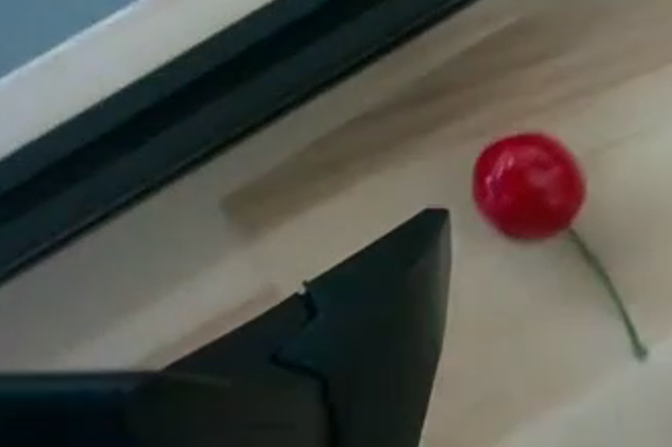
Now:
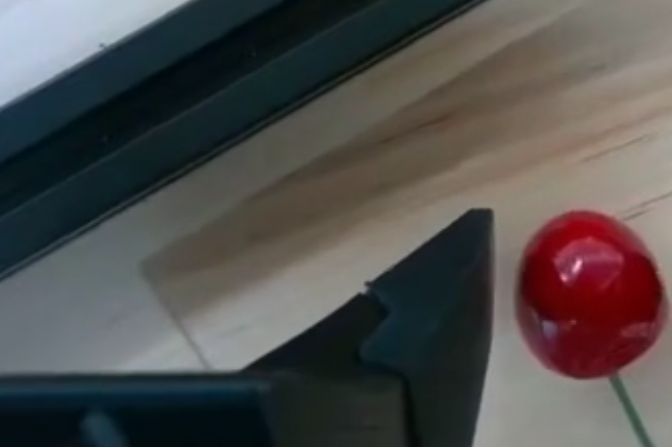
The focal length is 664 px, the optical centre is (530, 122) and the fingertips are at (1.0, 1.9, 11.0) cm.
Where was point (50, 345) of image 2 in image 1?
[153, 260]
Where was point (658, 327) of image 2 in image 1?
[579, 203]
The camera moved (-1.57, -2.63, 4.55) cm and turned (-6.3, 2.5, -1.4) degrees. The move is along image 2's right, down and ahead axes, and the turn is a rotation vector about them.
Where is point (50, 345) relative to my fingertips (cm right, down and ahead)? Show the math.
In image 1: (153, 260)
Lens distortion: small
With the camera's turn undone = (153, 260) rotated by (6.3, -2.5, 1.4) degrees = (118, 178)
Parallax in y = 178 - 345 = -167 px
Pixels from centre = 178 - 122 = 56 px
Depth = (focal length × move down - pixels from centre × move ahead) / parallax = (664 × (-2.63) - 56 × 4.55) / (-167) = (-1746.32 - 254.8) / (-167) = -2001.12 / (-167) = 12.0 cm
Right of the camera = (x - centre x) × depth / focal length = (50 - 530) × 12.0 / 664 = -8.7 cm
Down from the camera = (y - centre y) × depth / focal length = (345 - 122) × 12.0 / 664 = 4.0 cm
From the fingertips = (right, down, depth) - fingertips = (-8.7, 4.0, 12.0) - (1.0, 1.9, 11.0) = (-9.7, 2.1, 1.0) cm
Would the fingertips close on that exact spot? no
